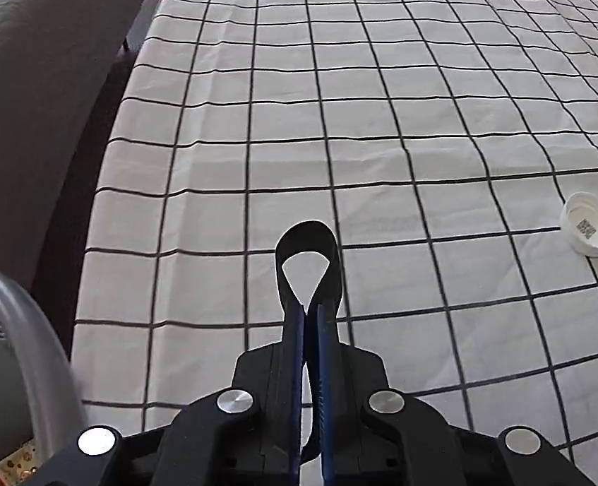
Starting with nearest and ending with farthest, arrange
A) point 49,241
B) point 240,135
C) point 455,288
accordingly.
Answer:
point 455,288 < point 240,135 < point 49,241

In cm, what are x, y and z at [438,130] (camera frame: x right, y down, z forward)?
(9.0, -7.2, 26.5)

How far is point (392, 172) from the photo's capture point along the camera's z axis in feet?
0.802

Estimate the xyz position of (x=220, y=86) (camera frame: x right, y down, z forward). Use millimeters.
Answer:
(-56, -110, 291)

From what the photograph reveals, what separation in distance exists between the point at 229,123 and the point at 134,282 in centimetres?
12.1

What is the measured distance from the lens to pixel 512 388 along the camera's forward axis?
17.4 cm

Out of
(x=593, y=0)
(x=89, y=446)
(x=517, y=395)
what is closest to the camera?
(x=89, y=446)

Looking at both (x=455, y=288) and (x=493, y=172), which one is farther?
(x=493, y=172)

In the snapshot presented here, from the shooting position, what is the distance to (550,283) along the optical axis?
20.2 cm

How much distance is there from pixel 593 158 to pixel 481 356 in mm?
166

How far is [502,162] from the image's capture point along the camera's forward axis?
9.65 inches

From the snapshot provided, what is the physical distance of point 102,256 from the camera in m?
0.210

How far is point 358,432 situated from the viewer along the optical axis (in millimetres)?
74

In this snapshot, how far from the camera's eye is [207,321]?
19.8 centimetres

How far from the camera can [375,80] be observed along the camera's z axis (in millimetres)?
294

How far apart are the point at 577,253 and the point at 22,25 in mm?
665

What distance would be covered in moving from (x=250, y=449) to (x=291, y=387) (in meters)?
0.017

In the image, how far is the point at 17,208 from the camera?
47.0cm

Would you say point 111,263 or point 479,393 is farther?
point 111,263

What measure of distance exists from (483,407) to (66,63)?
27.55 inches

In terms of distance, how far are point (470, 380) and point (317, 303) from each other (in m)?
0.103

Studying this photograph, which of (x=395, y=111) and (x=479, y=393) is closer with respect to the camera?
(x=479, y=393)

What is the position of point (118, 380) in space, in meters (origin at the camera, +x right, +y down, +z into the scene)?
(-0.082, 0.063, 0.180)
